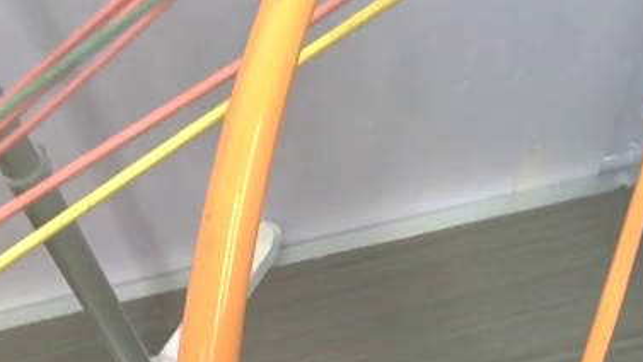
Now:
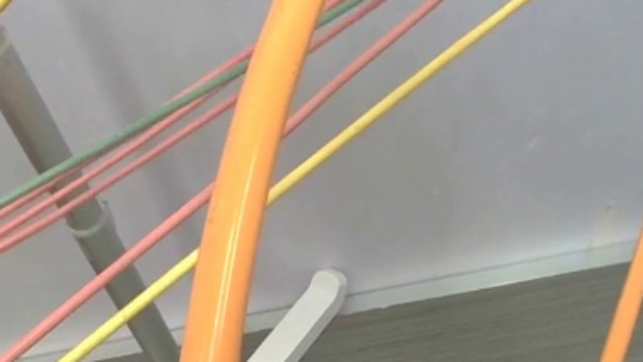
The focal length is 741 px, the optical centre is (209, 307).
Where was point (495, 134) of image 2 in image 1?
[428, 77]
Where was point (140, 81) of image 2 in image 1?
[67, 21]
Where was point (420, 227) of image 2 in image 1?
[354, 175]
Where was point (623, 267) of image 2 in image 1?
[549, 208]
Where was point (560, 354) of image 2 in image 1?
[493, 296]
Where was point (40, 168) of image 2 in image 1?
out of view
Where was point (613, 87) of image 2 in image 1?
[541, 30]
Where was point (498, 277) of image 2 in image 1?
[430, 223]
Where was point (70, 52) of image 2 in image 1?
out of view
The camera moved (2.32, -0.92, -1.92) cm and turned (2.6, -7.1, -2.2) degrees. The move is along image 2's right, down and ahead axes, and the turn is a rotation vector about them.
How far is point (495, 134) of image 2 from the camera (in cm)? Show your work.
In image 1: (428, 77)
Lens distortion: small
With the camera's turn undone = (428, 77) rotated by (-2.6, 7.1, 2.2) degrees = (537, 114)
Shift in x = 537 - 495 = 42 px
Pixels from centre = 537 - 209 = 328 px
Depth = (focal length * move right - pixels from centre * move ahead) / shift = (741 * 2.32 - 328 * (-1.92)) / 42 = (1719.12 - (-629.76)) / 42 = 2348.88 / 42 = 55.9 cm
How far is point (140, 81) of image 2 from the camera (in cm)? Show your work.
In image 1: (67, 21)
Lens distortion: small
With the camera's turn undone = (67, 21) rotated by (-2.6, 7.1, 2.2) degrees = (172, 60)
Shift in x = 172 - 140 = 32 px
Pixels from centre = 172 - 209 = -37 px
Depth = (focal length * move right - pixels from centre * move ahead) / shift = (741 * 2.32 - (-37) * (-1.92)) / 32 = (1719.12 - 71.04) / 32 = 1648.08 / 32 = 51.5 cm
